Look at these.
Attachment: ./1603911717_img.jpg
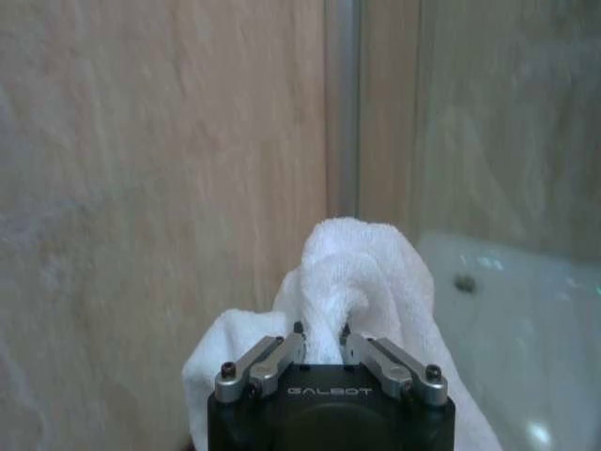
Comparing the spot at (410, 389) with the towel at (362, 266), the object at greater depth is the towel at (362, 266).
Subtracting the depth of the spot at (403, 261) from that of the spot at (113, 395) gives forty-one millimetres.
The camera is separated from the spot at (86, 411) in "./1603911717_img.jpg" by two hundred forty millimetres.
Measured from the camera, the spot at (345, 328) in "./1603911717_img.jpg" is one hundred eighty-seven millimetres away.
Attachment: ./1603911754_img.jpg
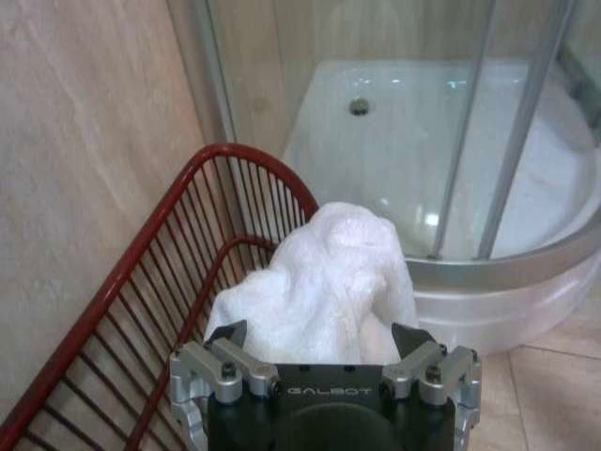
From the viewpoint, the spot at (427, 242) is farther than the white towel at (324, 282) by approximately three hundred sixty-seven millimetres.
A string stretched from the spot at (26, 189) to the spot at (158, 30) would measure two hundred forty millimetres.
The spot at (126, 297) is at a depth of three hundred seventy-four millimetres.
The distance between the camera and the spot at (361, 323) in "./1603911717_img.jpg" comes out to one hundred ninety-nine millimetres.
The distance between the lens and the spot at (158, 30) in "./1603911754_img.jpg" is four hundred twenty-seven millimetres.
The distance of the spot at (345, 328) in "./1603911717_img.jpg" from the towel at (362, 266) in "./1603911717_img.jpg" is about thirty-two millimetres.
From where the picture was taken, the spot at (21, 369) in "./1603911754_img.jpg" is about two hundred eighty-one millimetres away.
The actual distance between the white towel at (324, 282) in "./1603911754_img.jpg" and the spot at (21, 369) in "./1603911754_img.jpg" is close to two hundred ninety-six millimetres.
